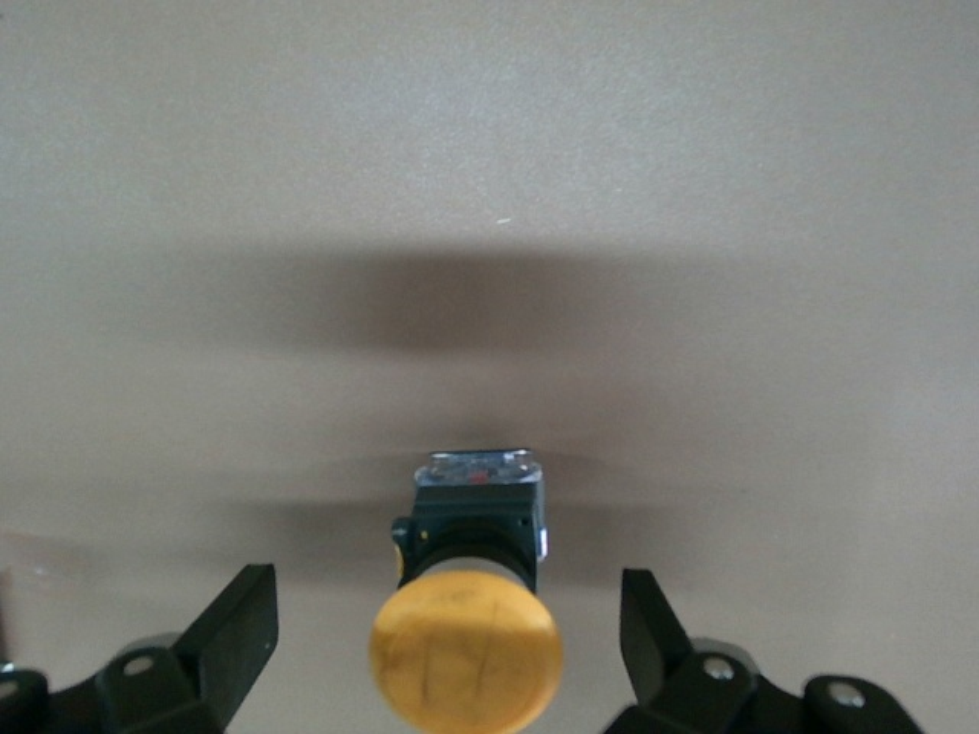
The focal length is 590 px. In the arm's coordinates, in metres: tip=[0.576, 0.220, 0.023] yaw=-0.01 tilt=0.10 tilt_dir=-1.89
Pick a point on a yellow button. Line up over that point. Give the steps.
Yellow button: at (467, 658)
Going straight down, the gripper lands at: (454, 584)
Error right in the image ≈ 0.007 m
Error up in the image ≈ 0.016 m (measured parallel to the ground, though from here the point appears below the landing spot)
Image right, in the arm's axes = (cos(yaw), sin(yaw)) = (cos(-0.01), sin(-0.01)) = (1.000, -0.010)
Image up, in the arm's axes = (-sin(yaw), cos(yaw)) = (0.010, 1.000)
Move = error right * image right + error up * image up = 0.007 * (1.000, -0.010) + 0.016 * (0.010, 1.000) = (0.007, 0.016) m
Goal = tip + move = (0.576, 0.220) + (0.007, 0.016) = (0.583, 0.236) m
Distance to move = sqrt(0.007^2 + 0.016^2) = 0.017 m
Lined up already (within 0.02 m)? 0.017 < 0.02, so yes
